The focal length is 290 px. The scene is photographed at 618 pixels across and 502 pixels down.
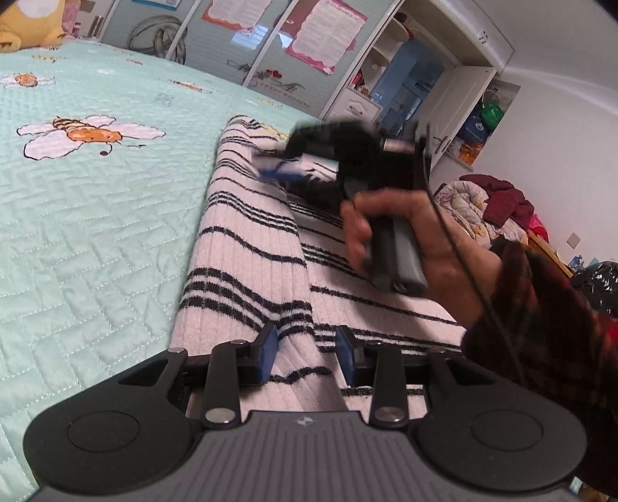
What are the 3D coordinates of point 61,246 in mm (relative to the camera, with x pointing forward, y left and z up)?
(124, 142, 9)

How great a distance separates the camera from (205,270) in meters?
0.155

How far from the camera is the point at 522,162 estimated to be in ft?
5.668

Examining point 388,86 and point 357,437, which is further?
point 388,86

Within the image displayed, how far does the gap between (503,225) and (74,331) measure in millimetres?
1667

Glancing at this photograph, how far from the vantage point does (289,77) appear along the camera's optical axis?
1908 mm

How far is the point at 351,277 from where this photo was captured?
23.8 centimetres

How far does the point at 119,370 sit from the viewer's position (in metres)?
0.098

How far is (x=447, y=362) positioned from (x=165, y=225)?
18.9cm

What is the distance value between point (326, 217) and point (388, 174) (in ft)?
0.304

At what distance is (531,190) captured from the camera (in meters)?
1.631

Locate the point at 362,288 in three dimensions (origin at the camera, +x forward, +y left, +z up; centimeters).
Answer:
(23.4, -4.8, -2.2)

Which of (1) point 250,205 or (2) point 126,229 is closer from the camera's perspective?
(2) point 126,229

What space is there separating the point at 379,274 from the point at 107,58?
1.033 metres

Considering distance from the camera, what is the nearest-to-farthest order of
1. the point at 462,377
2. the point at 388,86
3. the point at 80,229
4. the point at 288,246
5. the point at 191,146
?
the point at 462,377, the point at 80,229, the point at 288,246, the point at 191,146, the point at 388,86

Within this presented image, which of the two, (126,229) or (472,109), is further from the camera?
(472,109)

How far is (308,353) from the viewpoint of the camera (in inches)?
5.78

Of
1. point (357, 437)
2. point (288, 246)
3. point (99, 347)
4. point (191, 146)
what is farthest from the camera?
point (191, 146)

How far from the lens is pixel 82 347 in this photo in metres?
0.094

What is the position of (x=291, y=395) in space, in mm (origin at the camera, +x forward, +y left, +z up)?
(121, 6, -61)

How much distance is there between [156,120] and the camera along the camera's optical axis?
13.36 inches

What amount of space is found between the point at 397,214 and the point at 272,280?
0.354ft

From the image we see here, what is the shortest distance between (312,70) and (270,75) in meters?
0.330
